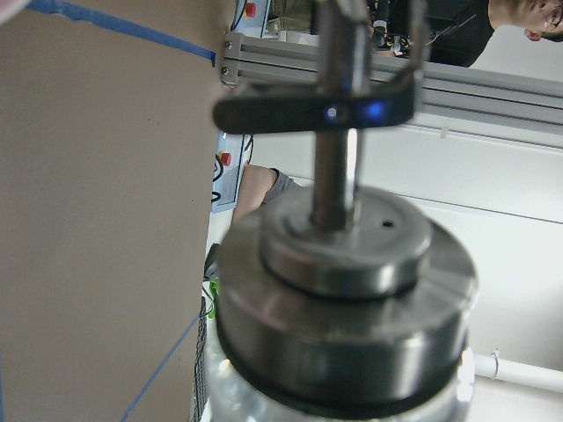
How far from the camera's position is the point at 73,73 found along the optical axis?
0.871 ft

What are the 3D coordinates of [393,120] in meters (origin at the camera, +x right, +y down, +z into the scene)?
(0.036, -0.028, 0.130)

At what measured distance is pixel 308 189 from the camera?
0.163 meters

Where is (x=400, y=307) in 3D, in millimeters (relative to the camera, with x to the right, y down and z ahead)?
(36, 30, 123)

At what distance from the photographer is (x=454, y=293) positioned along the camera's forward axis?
0.130 m

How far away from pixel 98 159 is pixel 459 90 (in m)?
0.426

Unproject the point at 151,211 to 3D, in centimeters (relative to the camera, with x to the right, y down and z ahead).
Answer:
(-13.6, 0.2, 42.3)

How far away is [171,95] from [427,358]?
0.373m

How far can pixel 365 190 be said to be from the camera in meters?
0.167

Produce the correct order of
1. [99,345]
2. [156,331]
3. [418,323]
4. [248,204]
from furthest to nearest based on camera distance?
[248,204] > [156,331] > [99,345] > [418,323]

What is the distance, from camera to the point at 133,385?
46.1 centimetres

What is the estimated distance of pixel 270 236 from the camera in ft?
0.455

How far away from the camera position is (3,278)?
0.239m

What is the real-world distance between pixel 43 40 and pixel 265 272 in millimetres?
204

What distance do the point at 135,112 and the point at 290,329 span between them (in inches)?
11.63

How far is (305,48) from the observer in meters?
0.518

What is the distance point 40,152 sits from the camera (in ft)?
0.818

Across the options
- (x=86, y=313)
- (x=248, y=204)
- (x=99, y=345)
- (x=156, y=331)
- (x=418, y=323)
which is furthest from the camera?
(x=248, y=204)

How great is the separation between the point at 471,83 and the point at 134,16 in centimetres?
39.6

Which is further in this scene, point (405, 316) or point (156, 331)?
point (156, 331)

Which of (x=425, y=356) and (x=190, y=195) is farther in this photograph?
(x=190, y=195)

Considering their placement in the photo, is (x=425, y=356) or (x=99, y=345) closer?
(x=425, y=356)

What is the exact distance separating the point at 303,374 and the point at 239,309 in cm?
2.8
